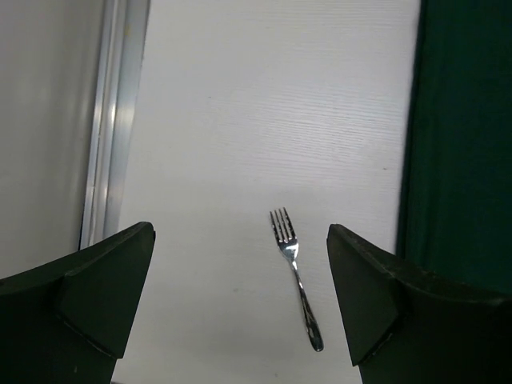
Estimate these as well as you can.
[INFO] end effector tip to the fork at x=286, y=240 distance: 0.216 meters
